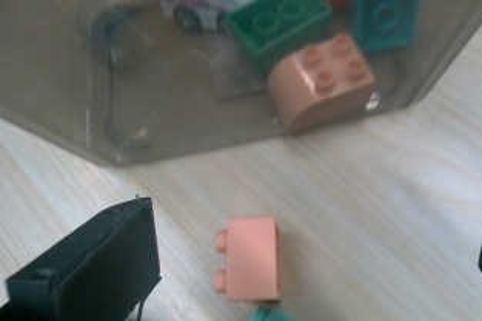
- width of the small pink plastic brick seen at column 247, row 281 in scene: 2 cm.
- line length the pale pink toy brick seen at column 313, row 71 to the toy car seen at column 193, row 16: 5 cm.
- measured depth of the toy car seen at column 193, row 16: 9 cm.
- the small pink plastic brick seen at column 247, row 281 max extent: 3 cm.
